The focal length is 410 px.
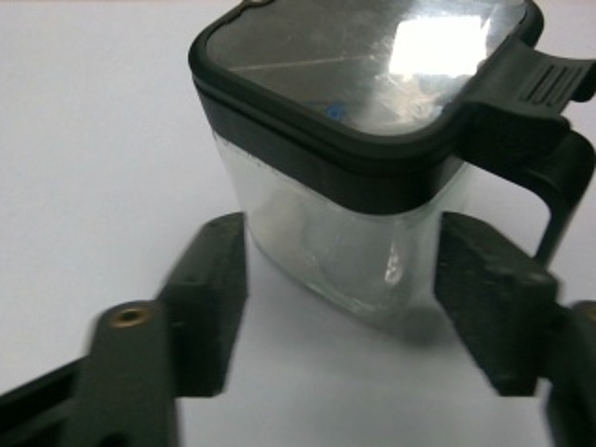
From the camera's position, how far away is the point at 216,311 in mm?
72

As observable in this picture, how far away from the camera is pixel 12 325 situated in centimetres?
16.2

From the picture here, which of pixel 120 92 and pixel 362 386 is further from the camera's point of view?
pixel 120 92

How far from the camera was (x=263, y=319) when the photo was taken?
15.0 centimetres

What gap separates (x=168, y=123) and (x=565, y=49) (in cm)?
22.2

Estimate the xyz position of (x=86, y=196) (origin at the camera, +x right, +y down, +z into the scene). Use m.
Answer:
(-0.102, -0.013, 0.197)

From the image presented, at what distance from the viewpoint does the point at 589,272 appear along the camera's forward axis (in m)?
0.144

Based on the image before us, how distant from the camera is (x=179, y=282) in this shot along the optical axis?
0.237ft

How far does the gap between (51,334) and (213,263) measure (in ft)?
0.383

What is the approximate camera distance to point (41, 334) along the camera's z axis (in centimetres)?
15.8

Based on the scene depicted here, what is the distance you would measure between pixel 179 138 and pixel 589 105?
20.5 centimetres

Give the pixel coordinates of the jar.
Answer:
(362, 159)

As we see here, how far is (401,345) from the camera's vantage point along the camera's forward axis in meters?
0.138

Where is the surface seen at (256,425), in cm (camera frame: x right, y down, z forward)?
(-1.3, 6.5, 12.9)

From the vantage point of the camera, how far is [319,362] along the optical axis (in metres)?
0.138

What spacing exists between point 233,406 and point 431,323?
0.239 feet

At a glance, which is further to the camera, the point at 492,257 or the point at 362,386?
the point at 362,386

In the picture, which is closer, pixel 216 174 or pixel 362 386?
pixel 362 386
